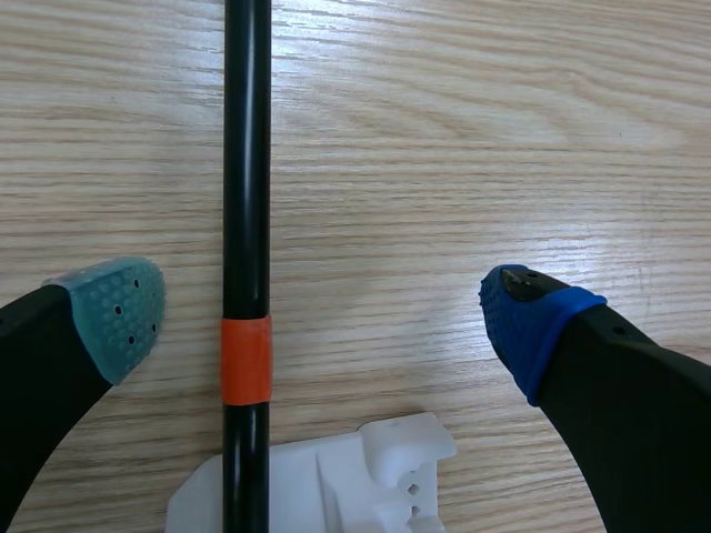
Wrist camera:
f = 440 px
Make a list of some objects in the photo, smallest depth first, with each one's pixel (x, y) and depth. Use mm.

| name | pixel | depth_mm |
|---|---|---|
| black rod | [248, 22] | 105 |
| white plastic part | [380, 476] | 133 |

